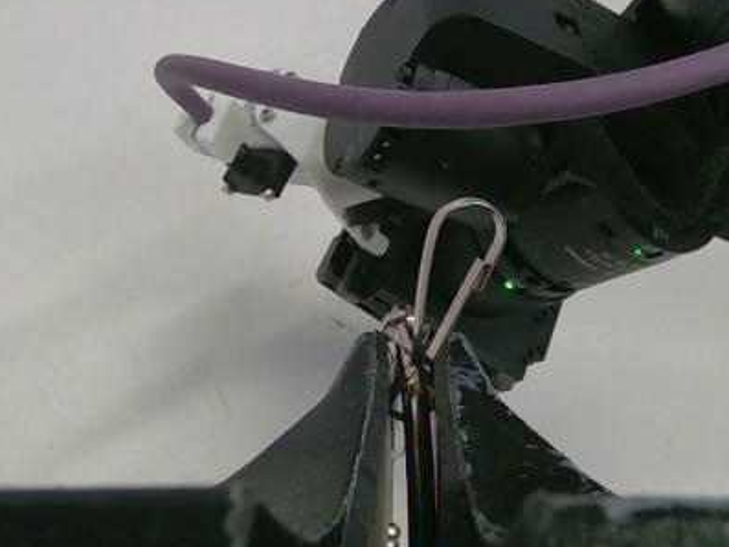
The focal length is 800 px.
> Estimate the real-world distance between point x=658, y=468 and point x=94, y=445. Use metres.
About 0.276 m.
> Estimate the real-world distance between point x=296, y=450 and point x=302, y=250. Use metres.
About 0.382 m.
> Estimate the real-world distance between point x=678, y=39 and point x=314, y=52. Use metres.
About 0.418 m.
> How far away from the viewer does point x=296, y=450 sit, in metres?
About 0.090 m.
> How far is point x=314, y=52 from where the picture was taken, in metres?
About 0.605 m.
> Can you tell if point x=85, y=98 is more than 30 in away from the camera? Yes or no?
No.
